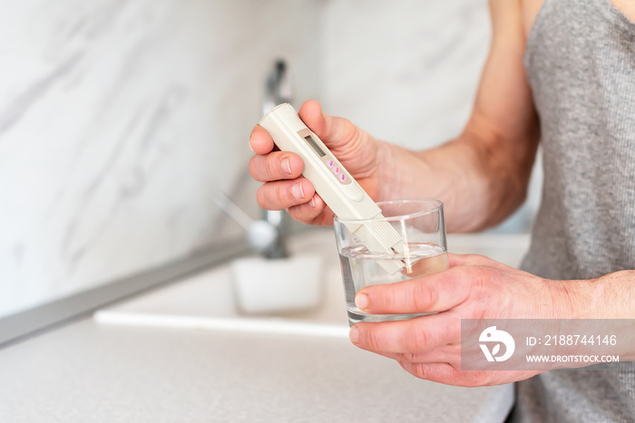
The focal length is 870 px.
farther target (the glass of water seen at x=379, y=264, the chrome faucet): the chrome faucet
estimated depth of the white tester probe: 63 centimeters
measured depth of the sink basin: 111 centimeters
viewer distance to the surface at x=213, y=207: 120 centimeters
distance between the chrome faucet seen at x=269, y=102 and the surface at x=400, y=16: 45 centimeters
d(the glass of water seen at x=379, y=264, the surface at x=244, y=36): 77 centimeters
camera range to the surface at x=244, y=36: 129 centimeters
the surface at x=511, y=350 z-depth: 59 centimeters
